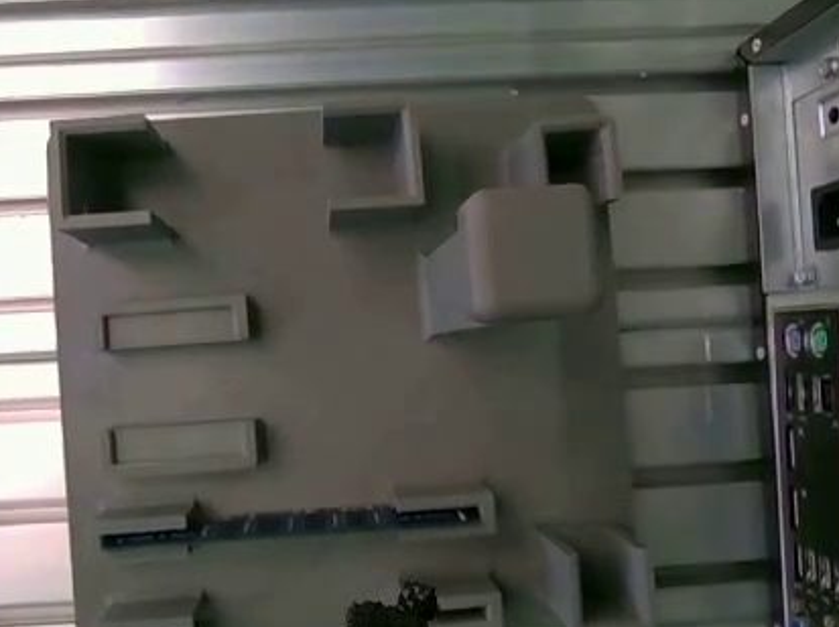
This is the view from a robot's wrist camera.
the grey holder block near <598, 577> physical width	3.9 cm
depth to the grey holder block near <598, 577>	29.2 cm
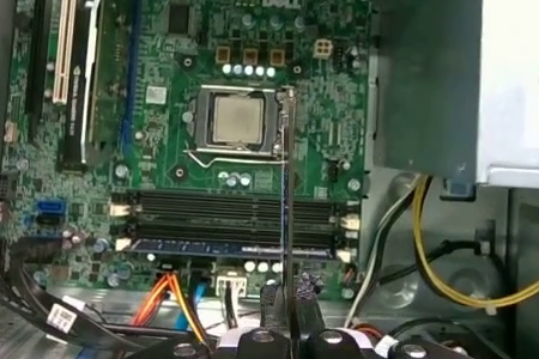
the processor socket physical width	5.5 cm
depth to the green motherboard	32.5 cm
